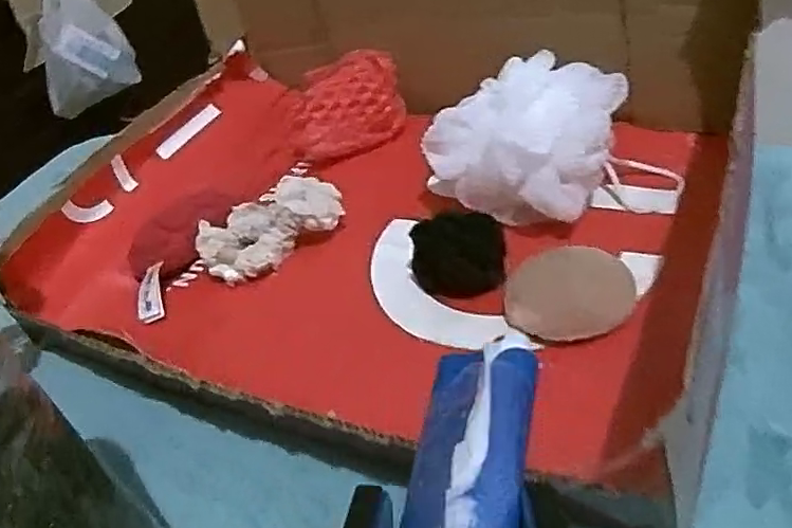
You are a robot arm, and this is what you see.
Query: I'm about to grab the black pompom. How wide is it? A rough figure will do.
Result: roughly 4cm
